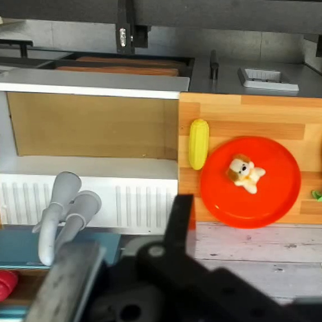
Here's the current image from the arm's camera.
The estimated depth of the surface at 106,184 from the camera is seventy-seven centimetres.
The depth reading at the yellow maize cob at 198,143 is sixty-seven centimetres.
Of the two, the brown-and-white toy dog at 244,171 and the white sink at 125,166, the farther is the white sink.
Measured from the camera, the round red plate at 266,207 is seventy-two centimetres away.
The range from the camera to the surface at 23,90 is seventy-seven centimetres.
